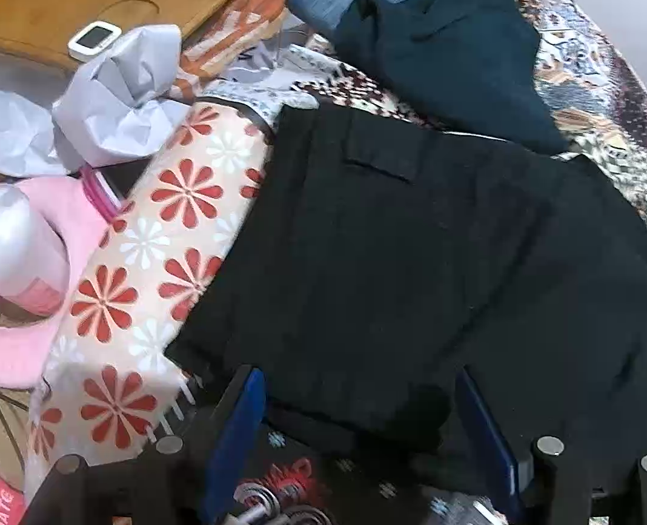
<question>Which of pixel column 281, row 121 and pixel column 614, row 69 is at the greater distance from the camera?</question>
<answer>pixel column 614, row 69</answer>
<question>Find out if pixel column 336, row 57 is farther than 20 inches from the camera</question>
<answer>No.</answer>
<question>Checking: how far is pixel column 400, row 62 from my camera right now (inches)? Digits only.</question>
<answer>11.3</answer>
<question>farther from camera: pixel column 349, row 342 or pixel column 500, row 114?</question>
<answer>pixel column 500, row 114</answer>
